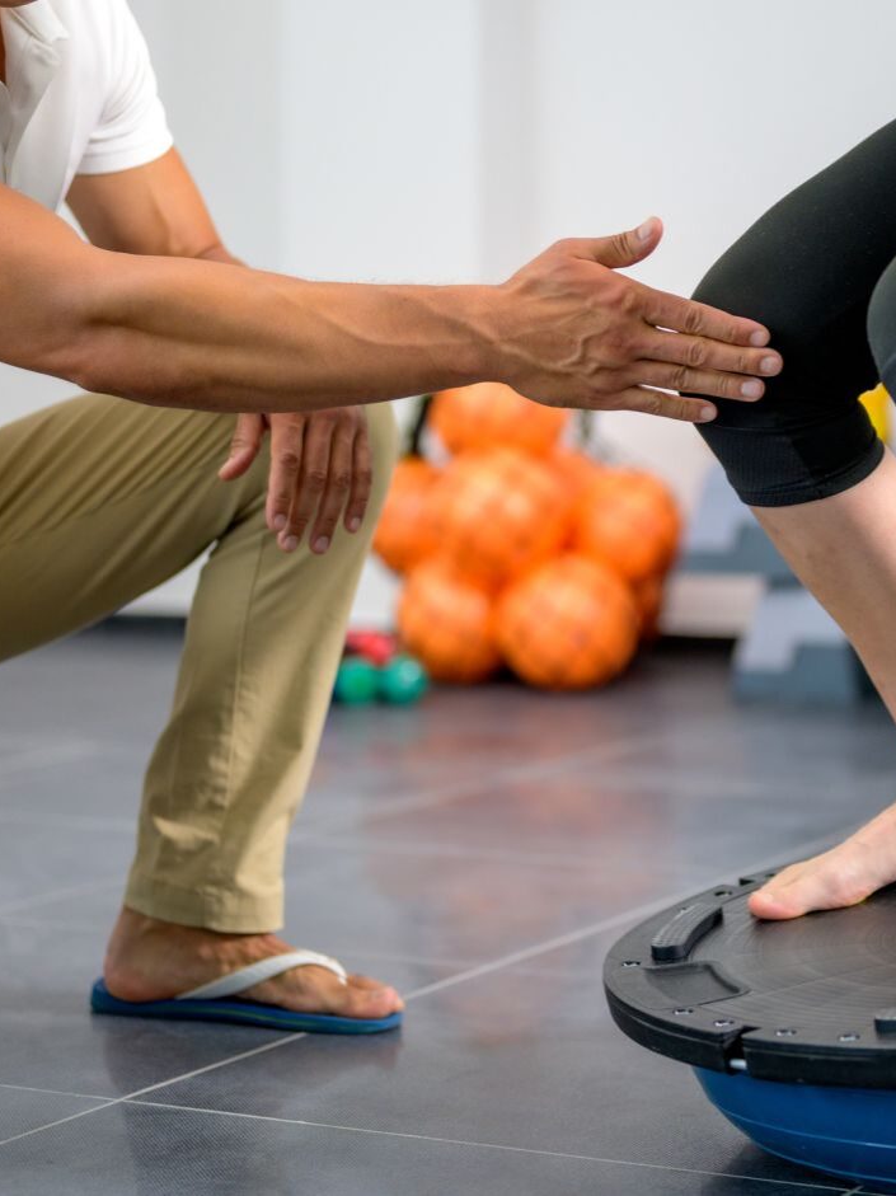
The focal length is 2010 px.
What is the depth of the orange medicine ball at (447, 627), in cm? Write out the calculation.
Endpoints: (441, 557), (441, 682)
Physical span: about 26.6 cm
Span in the image = 682 - 557 = 125 px
Depth = focal length * physical span / span in the image = 2010 * 26.6 / 125 = 427.7 cm
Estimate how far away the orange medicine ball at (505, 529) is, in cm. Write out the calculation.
Endpoints: (498, 448), (498, 593)
Physical span: about 30.4 cm
Span in the image = 593 - 448 = 145 px
Depth = focal length * physical span / span in the image = 2010 * 30.4 / 145 = 421.4 cm
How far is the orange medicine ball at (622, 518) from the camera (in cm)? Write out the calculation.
Endpoints: (630, 467), (630, 582)
Physical span: about 24.4 cm
Span in the image = 582 - 467 = 115 px
Depth = focal length * physical span / span in the image = 2010 * 24.4 / 115 = 426.5 cm
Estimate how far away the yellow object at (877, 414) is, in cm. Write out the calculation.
Endpoints: (864, 392), (889, 441)
Physical span: about 10.9 cm
Span in the image = sqrt((889 - 864)^2 + (441 - 392)^2) = 55 px
Depth = focal length * physical span / span in the image = 2010 * 10.9 / 55 = 398.3 cm
